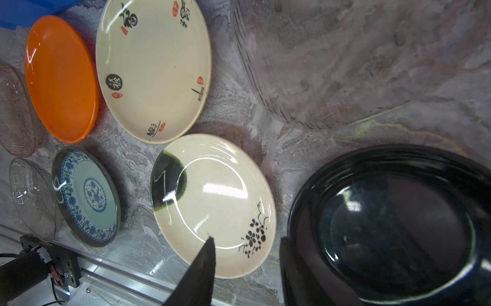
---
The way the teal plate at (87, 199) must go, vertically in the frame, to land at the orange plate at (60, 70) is up.
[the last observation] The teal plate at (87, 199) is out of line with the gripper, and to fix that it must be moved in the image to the right.
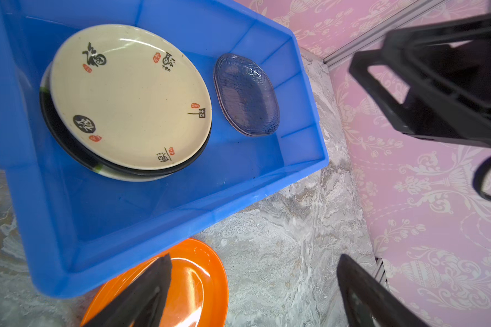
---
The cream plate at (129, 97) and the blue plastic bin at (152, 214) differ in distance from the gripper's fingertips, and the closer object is the blue plastic bin.
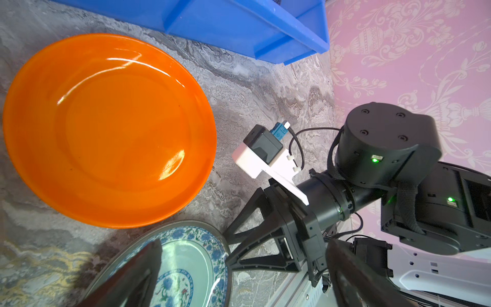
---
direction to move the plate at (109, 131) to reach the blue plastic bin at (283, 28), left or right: right
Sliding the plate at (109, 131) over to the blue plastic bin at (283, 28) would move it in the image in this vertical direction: up.
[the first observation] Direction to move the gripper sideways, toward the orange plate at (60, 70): left.
